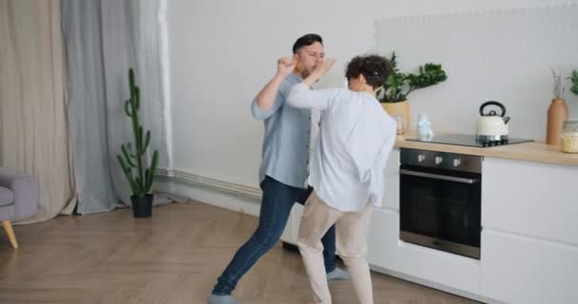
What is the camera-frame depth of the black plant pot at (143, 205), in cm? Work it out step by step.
Edge pixels: (143, 194), (142, 218)
True span across the view ≈ 19.1 cm
Span in pixels = √((143 - 142)² + (218 - 194)²) = 24 px
Focal length ≈ 650 px
Depth = focal length · true span / span in pixels = 650 · 19.1 / 24 = 517.3 cm
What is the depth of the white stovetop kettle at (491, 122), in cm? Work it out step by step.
Edge pixels: (491, 100), (491, 143)
True span across the view ≈ 21.8 cm
Span in pixels = 143 - 100 = 43 px
Depth = focal length · true span / span in pixels = 650 · 21.8 / 43 = 329.5 cm
